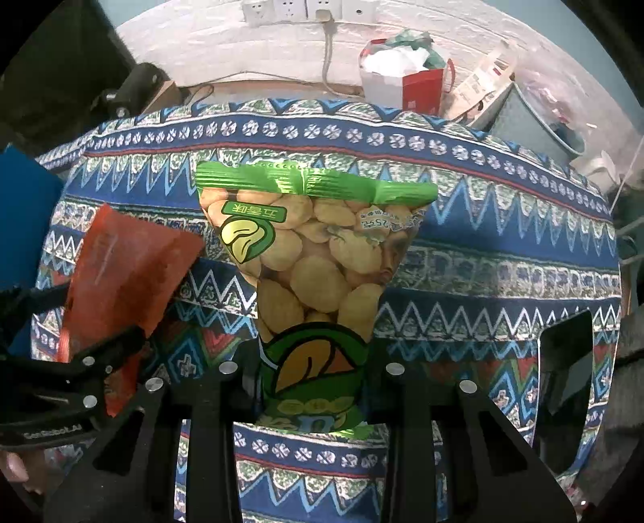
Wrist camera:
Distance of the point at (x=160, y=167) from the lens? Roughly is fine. 162 millimetres.
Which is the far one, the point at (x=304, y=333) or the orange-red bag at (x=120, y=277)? The orange-red bag at (x=120, y=277).
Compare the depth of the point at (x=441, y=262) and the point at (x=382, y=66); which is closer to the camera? The point at (x=441, y=262).
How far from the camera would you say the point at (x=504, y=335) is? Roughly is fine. 125 millimetres.
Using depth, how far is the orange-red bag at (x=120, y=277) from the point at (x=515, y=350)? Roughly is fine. 265 millimetres.
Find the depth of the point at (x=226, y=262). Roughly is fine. 150 millimetres.
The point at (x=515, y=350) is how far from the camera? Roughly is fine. 120 millimetres.
